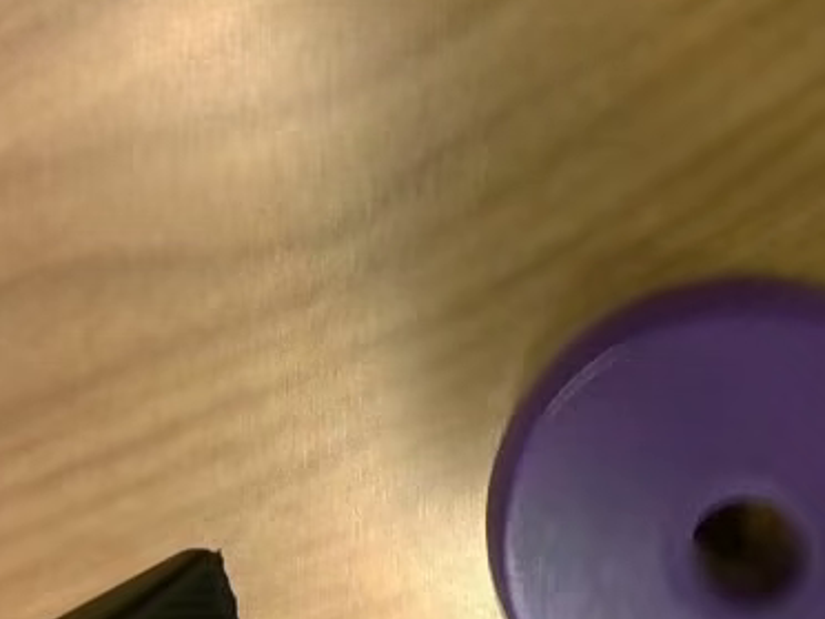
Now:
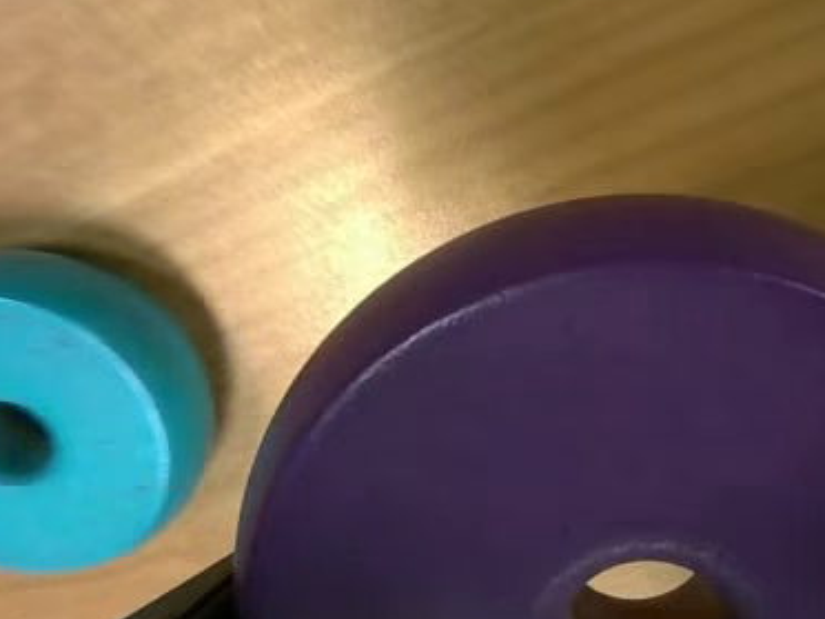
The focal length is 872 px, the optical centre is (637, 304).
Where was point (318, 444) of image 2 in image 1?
moved
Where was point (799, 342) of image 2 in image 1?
moved
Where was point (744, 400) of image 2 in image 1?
moved
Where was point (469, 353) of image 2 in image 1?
moved
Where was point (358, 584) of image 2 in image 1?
moved
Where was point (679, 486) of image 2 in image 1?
moved
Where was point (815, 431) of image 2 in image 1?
moved
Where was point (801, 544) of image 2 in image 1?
moved
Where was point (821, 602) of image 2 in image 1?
moved
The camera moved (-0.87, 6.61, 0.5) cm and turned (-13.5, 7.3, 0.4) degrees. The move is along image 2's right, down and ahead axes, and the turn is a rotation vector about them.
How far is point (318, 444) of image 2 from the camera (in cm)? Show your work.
Match in image 1: it moved, so can't triangulate
Depth by eye ≈ 7.1 cm
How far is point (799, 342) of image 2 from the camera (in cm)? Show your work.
Match in image 1: it moved, so can't triangulate
Depth by eye ≈ 7.0 cm
